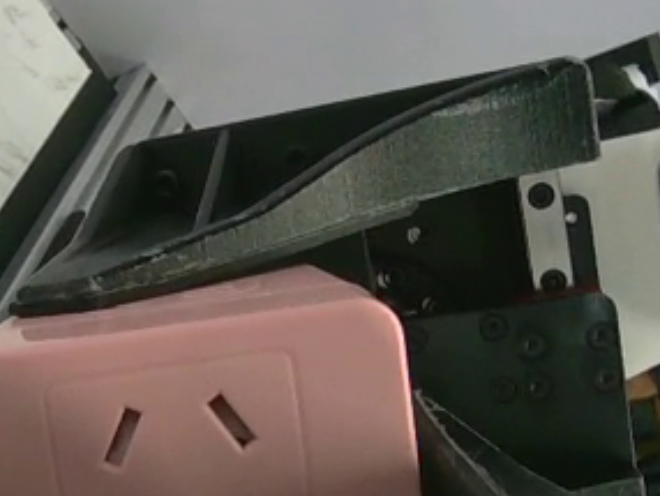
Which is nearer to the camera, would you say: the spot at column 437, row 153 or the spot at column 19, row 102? the spot at column 437, row 153
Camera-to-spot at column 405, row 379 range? 4.4 inches
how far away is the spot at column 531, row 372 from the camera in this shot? 8.5 inches
